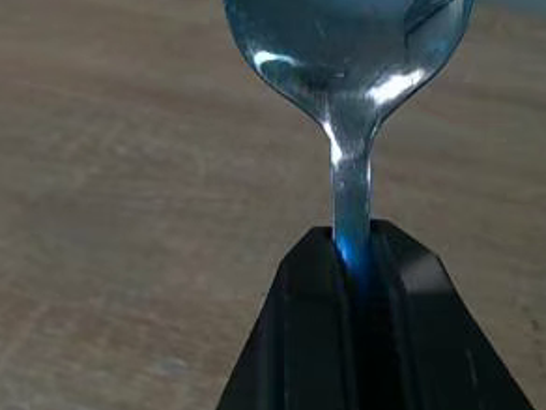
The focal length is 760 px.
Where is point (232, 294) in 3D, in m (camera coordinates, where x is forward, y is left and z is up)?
(0.302, 0.016, -0.035)

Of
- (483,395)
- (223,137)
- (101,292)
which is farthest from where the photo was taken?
(223,137)

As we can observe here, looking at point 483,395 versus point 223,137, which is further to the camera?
point 223,137

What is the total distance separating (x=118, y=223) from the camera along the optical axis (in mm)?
337

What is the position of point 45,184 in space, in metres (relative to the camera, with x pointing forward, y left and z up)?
(0.360, 0.108, 0.010)

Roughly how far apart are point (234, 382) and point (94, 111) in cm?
36.5

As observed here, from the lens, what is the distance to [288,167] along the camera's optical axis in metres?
0.382

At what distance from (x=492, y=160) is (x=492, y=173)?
0.013 m

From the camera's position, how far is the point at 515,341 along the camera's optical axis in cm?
28.7

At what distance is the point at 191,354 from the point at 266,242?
0.072 metres

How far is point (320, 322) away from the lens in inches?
3.16

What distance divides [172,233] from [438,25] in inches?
9.27

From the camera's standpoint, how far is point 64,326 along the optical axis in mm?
283

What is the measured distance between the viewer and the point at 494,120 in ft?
1.428

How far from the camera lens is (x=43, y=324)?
0.930ft

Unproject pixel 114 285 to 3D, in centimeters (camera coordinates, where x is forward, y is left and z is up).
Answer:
(30.3, 6.2, -3.2)

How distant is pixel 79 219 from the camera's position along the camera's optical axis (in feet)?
1.109

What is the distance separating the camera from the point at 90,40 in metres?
0.502

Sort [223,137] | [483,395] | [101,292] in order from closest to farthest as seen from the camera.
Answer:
1. [483,395]
2. [101,292]
3. [223,137]

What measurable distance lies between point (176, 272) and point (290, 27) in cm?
20.9

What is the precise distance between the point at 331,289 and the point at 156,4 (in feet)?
1.663

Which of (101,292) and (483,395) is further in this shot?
(101,292)
